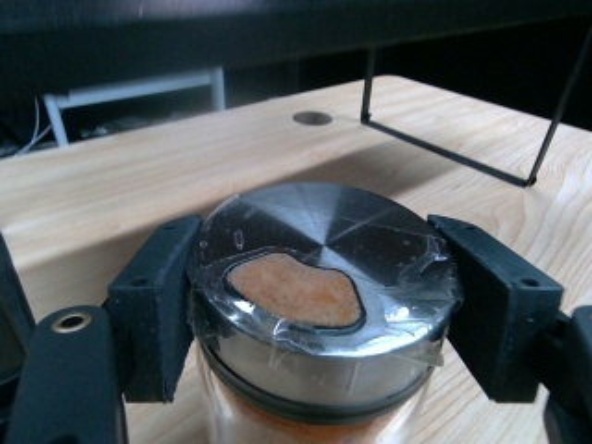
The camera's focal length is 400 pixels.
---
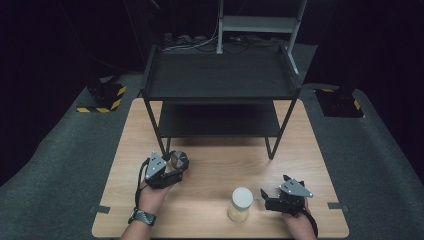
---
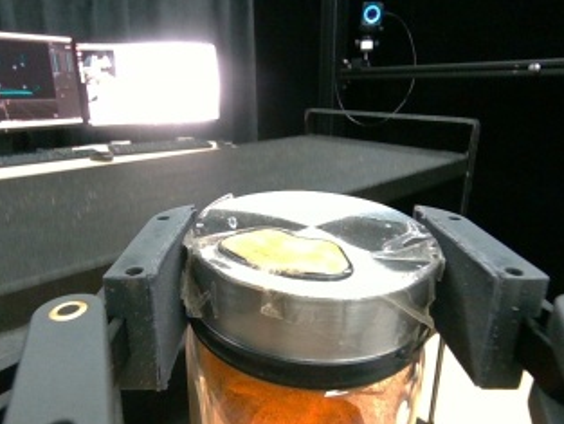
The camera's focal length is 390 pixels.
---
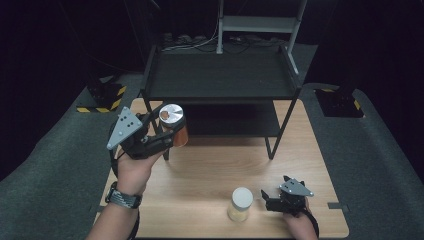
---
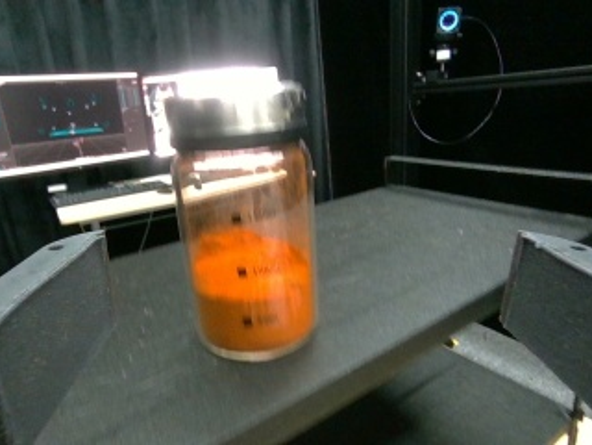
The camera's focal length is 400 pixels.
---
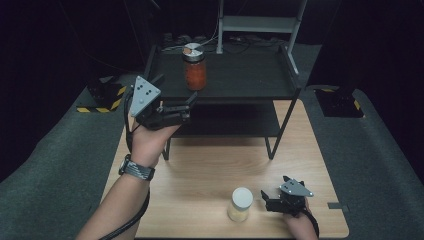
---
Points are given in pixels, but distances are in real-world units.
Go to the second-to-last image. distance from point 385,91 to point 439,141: 26.4cm
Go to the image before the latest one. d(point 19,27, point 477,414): 193.0cm
